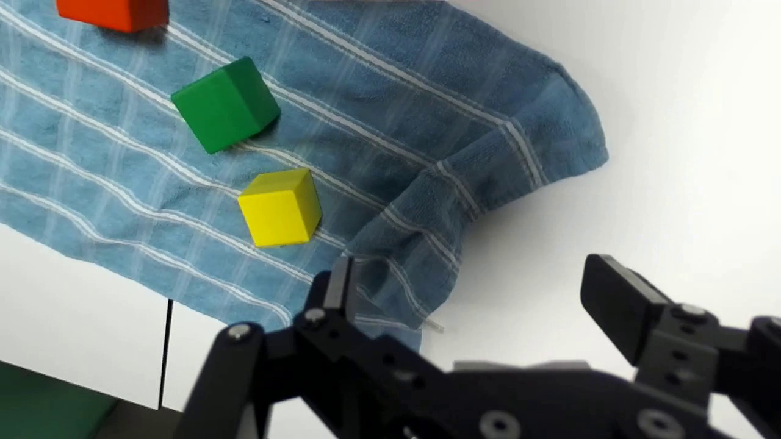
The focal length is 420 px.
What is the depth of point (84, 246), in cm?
44.1
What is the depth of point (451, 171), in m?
0.333
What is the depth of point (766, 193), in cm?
34.5
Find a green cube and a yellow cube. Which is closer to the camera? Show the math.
Green cube: at (226, 107), depth ≈ 30.2 cm
Yellow cube: at (279, 211), depth ≈ 34.2 cm
Compare the depths: 30.2 < 34.2
Closer: green cube
